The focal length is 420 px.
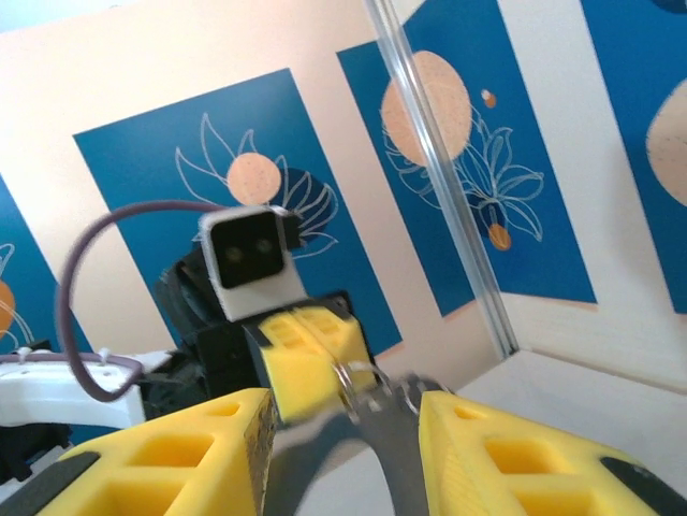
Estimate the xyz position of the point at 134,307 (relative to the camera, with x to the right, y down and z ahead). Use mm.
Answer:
(-368, 89, 747)

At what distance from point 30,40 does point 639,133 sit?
93.7 cm

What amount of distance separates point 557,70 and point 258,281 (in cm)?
58.8

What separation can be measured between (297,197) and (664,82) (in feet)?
1.941

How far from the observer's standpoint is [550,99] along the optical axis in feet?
2.099

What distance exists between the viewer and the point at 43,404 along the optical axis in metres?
0.373

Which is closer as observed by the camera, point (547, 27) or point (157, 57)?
point (547, 27)

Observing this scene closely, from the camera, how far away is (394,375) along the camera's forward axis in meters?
0.909

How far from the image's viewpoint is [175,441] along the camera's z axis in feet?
0.235

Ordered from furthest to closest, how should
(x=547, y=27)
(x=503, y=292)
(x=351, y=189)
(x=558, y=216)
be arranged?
(x=503, y=292) > (x=351, y=189) > (x=558, y=216) > (x=547, y=27)

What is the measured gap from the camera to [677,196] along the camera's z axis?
21.05 inches

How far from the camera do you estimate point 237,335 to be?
0.238 meters

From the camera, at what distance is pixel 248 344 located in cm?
21.8

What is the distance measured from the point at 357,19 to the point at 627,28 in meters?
0.531

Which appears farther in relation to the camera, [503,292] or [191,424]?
[503,292]

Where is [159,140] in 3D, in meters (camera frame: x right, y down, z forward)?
(-0.330, -0.213, 0.760)

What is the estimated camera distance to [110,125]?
73.3 centimetres

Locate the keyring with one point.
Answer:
(365, 378)
